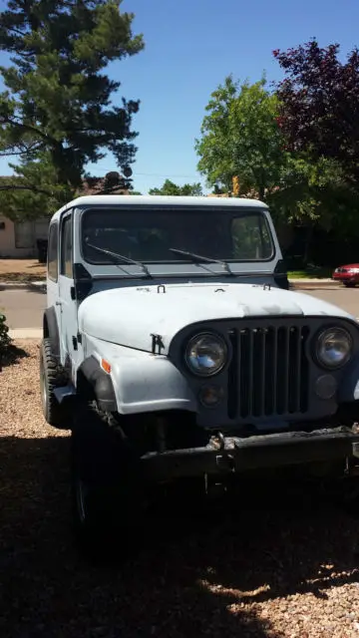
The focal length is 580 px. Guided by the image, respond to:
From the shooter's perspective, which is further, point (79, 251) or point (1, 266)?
point (1, 266)

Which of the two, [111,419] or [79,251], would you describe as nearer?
[111,419]

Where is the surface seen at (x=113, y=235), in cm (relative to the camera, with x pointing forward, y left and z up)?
(430, 49, 62)

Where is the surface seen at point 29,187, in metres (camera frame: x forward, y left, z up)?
(20.05, 5.17, 4.52)

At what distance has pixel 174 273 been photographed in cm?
428

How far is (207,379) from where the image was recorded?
306cm

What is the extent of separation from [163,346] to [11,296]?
1542 centimetres

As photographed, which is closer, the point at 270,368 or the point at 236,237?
the point at 270,368

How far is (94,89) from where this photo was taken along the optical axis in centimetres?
1973

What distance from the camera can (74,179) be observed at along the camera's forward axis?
2041cm

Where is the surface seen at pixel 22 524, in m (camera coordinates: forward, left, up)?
(3.70, 1.00, -1.31)

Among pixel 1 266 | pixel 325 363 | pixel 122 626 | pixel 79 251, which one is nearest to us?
pixel 122 626

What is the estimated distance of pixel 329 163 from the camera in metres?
21.0

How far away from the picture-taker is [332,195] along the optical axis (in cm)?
2442

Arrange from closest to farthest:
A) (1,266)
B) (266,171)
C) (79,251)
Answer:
(79,251), (266,171), (1,266)

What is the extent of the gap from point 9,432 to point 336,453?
3463mm

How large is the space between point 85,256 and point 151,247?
0.50 meters

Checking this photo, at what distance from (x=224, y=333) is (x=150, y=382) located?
475 mm

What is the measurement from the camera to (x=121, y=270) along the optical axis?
4215mm

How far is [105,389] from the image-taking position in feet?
9.96

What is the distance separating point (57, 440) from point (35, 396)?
5.14ft

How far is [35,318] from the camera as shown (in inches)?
516

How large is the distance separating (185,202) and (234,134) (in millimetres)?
18571
